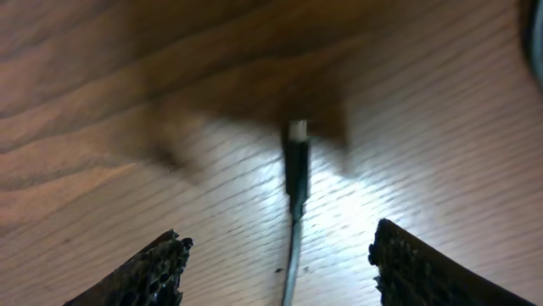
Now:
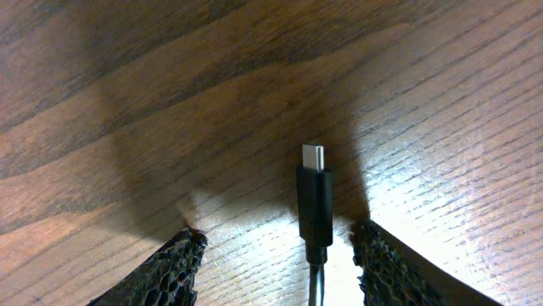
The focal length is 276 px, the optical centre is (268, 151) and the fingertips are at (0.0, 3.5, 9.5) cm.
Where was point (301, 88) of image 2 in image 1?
[291, 78]
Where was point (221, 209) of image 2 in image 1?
[221, 172]
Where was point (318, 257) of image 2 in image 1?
[297, 207]
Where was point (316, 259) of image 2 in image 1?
[296, 210]
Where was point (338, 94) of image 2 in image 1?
[320, 84]
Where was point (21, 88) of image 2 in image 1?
[73, 66]
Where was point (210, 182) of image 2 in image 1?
[216, 148]
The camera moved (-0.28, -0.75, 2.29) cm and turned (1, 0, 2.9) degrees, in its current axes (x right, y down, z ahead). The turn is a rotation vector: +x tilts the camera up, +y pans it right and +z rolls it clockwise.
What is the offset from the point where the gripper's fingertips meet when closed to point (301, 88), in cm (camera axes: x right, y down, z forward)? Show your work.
Match in image 1: (291, 78)
Lens distortion: small
Without the rotation = (291, 78) rotated by (-1, 0, -2.9) degrees = (287, 82)
Parallax in x = 287 − 301 = -14 px
Pixels from centre = 287 − 268 = 19 px
Depth = (focal length × move right − pixels from centre × move ahead) / parallax = (276 × (-0.28) − 19 × 2.29) / (-14) = (-77.28 − 43.51) / (-14) = -120.79 / (-14) = 8.6 cm
Right of the camera = (x − centre x) × depth / focal length = (301 − 268) × 8.6 / 276 = 1.0 cm
Down from the camera = (y − centre y) × depth / focal length = (88 − 151) × 8.6 / 276 = -2.0 cm
From the fingertips = (right, down, depth) − fingertips = (1.0, -2.0, 8.6) − (0.0, 3.5, 9.5) = (1.0, -5.5, -0.9) cm
Between the fingers? no
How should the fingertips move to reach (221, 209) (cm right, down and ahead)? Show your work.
Match in image 1: (221, 172)
Lens distortion: small
Without the rotation = (221, 172) rotated by (-1, 0, -2.9) degrees = (222, 179)
Parallax in y = 179 − 209 = -30 px
Pixels from centre = 179 − 151 = 28 px
Depth = (focal length × move down − pixels from centre × move ahead) / parallax = (276 × (-0.75) − 28 × 2.29) / (-30) = (-207 − 64.12) / (-30) = -271.12 / (-30) = 9.0 cm
Right of the camera = (x − centre x) × depth / focal length = (221 − 268) × 9.0 / 276 = -1.5 cm
Down from the camera = (y − centre y) × depth / focal length = (209 − 151) × 9.0 / 276 = 1.9 cm
From the fingertips = (right, down, depth) − fingertips = (-1.5, 1.9, 9.0) − (0.0, 3.5, 9.5) = (-1.5, -1.6, -0.5) cm
Between the fingers? maybe
